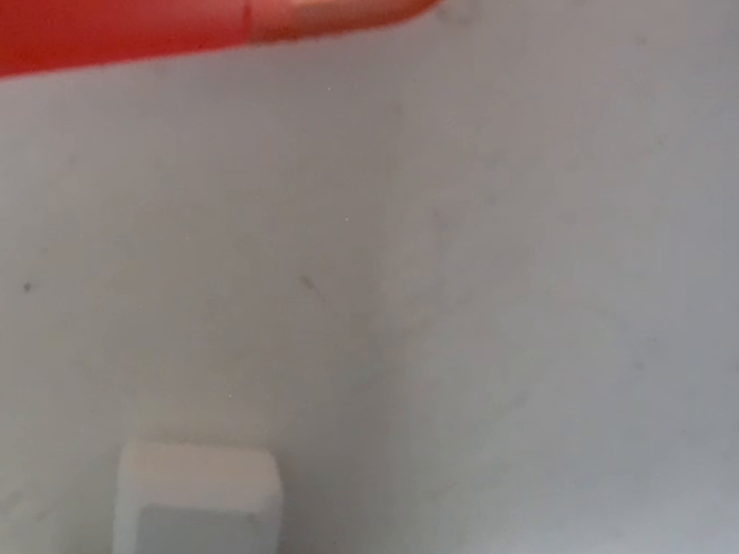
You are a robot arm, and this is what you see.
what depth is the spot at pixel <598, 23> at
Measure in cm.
~7 cm
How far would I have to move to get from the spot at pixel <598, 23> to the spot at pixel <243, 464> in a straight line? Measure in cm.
~5 cm
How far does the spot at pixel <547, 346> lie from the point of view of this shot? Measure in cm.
~8 cm
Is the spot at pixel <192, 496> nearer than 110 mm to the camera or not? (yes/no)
yes
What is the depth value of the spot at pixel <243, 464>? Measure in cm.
~8 cm
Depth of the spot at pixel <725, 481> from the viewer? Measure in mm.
~97 mm
